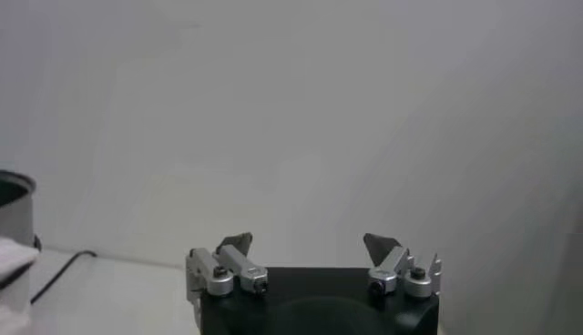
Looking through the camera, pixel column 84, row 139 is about 568mm away.
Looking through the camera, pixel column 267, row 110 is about 511mm away.
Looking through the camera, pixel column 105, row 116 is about 556mm away.
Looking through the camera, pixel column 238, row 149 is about 531mm away.
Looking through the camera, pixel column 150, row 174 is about 562mm away.
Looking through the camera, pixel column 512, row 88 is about 460mm away.
